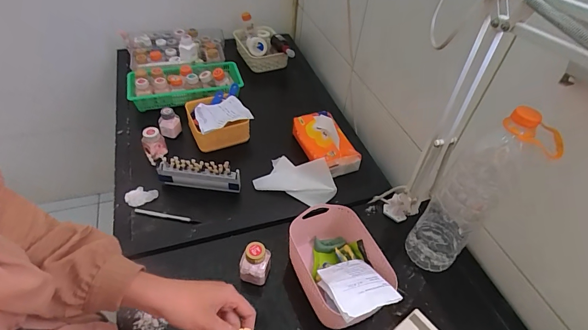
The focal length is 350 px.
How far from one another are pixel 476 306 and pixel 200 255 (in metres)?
0.51

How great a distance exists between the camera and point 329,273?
20.52 inches

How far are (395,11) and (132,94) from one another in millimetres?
739

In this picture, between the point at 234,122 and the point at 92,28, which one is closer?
the point at 234,122

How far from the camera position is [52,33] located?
1382mm

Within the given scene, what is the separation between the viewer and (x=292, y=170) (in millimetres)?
823

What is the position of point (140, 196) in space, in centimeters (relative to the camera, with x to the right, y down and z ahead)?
(-33.4, 6.9, 75.5)

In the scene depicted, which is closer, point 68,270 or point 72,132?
point 68,270

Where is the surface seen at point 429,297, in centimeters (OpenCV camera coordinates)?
(26.3, 25.8, 67.2)

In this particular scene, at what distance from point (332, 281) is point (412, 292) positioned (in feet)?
0.90

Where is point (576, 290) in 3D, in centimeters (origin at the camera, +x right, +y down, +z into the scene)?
(46.3, 20.6, 56.6)

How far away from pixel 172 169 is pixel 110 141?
0.923 ft

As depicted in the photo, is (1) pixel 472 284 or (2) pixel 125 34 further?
(2) pixel 125 34

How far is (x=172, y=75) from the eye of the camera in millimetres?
1039

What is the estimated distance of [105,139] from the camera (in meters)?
0.92

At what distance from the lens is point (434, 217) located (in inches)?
25.49

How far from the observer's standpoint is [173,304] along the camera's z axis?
14.75 inches

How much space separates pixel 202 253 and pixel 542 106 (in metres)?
0.57

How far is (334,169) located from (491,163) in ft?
1.34

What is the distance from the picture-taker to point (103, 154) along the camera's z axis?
0.92 meters

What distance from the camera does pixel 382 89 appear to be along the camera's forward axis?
120.0cm

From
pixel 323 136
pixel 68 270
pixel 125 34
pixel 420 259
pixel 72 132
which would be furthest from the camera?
pixel 125 34

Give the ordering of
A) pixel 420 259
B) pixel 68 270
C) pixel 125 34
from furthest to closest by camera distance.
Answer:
pixel 125 34 > pixel 420 259 > pixel 68 270
